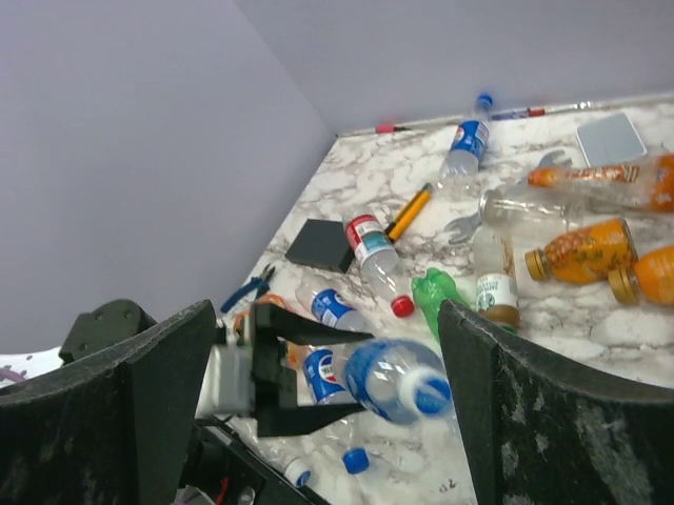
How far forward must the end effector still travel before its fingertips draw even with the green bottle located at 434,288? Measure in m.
approximately 0.243 m
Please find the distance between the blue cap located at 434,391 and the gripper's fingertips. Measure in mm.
approximately 133 mm
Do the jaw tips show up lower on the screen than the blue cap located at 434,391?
no
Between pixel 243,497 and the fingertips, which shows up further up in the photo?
the fingertips
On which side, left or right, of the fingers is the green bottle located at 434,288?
right
